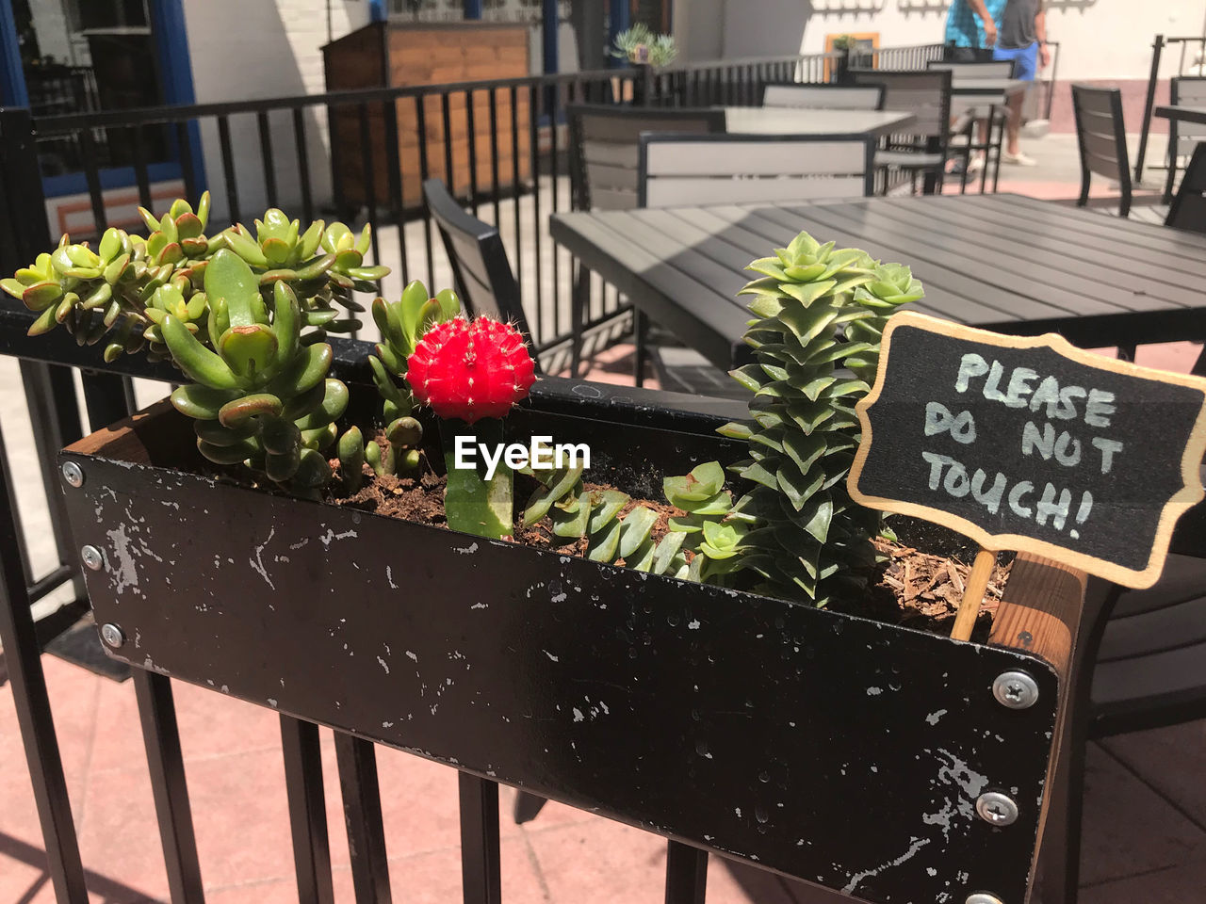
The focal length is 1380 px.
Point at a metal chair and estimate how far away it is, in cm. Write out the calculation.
Pixel: (614, 184)
Edges: (571, 371), (633, 108)
Span in pixels = sqrt((633 - 571)^2 + (371 - 108)^2) = 270 px
Actual span ≈ 67.0 cm
Depth = focal length * actual span / span in pixels = 1380 * 67.0 / 270 = 342.4 cm
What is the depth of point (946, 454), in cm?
113.6
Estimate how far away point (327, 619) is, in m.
1.255
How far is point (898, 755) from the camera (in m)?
1.131
